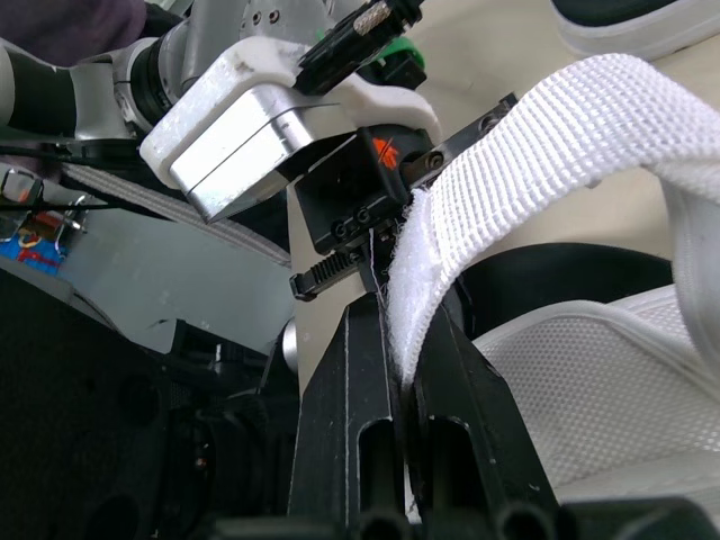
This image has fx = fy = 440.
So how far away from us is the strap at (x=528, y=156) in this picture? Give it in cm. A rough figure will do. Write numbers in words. Six centimetres
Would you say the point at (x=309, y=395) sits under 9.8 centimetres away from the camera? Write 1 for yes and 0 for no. 1
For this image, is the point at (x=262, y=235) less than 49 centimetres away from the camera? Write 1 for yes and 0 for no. 0
